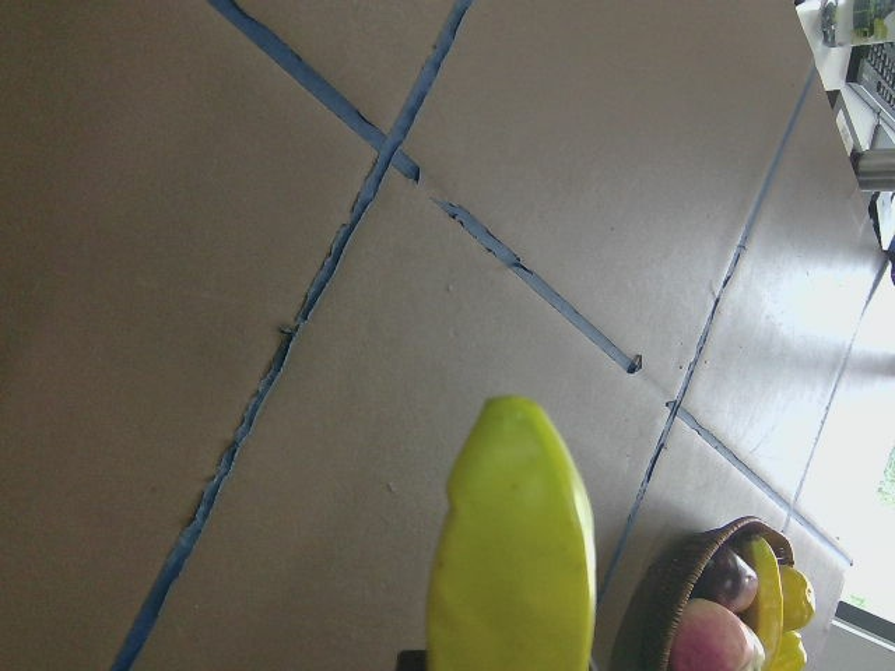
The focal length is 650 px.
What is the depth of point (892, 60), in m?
1.074
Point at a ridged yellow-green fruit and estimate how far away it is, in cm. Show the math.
Pixel: (513, 573)
Edges: (442, 534), (592, 534)
Size in pixels = 592 - 442 = 150 px
Actual size ≈ 2.9 cm
Distance from the camera = focal length × actual size / size in pixels = 650 × 2.9 / 150 = 12.6 cm
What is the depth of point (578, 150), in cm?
45.2
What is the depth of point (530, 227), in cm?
43.3
